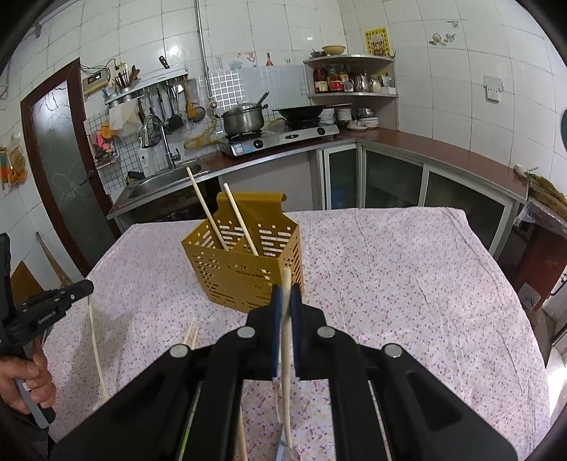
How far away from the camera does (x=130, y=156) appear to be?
1.179 m

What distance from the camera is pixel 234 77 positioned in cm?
126.3

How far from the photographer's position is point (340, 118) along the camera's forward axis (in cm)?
166.3

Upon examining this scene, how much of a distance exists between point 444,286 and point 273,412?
0.333 metres

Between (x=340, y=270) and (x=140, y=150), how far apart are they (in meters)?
1.442

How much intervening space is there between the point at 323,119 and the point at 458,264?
1.485 m

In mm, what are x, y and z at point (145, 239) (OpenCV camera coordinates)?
(-411, 18, 552)

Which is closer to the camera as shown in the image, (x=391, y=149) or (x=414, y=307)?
(x=414, y=307)

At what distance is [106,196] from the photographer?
3.935ft

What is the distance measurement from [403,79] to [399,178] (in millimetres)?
906

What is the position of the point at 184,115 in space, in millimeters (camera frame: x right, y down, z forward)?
(-665, -790, 1197)

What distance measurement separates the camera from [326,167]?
1.297 metres

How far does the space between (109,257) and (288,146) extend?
3.400 ft

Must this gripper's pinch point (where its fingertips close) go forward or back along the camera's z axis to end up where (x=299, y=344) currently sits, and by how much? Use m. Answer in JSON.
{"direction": "back", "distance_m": 0.053}

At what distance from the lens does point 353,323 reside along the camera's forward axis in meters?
0.286

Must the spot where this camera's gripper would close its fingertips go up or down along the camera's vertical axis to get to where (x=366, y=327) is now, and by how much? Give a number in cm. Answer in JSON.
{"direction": "down", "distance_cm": 9.9}

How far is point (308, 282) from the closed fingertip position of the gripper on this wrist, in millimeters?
246

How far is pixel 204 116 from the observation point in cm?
129.3

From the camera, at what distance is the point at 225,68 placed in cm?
119.8

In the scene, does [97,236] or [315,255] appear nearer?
[315,255]

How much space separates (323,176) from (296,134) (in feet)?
1.008

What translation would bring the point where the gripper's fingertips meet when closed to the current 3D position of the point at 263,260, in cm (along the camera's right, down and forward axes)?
(-2.3, -0.6, 11.3)

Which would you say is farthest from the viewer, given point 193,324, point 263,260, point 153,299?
point 153,299

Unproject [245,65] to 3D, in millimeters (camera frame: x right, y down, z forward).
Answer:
(-285, -1238, 1248)

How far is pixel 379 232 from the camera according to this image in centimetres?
44.9

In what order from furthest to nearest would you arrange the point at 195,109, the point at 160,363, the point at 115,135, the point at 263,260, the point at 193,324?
the point at 195,109, the point at 115,135, the point at 193,324, the point at 263,260, the point at 160,363
